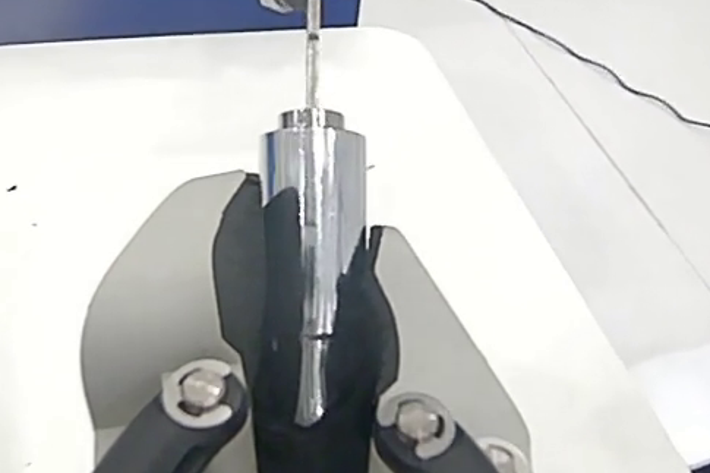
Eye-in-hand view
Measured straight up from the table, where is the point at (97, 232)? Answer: 0.000 metres
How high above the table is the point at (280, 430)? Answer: 0.228 metres
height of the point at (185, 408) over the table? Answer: 0.247 metres
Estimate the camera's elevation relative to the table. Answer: 0.323 metres
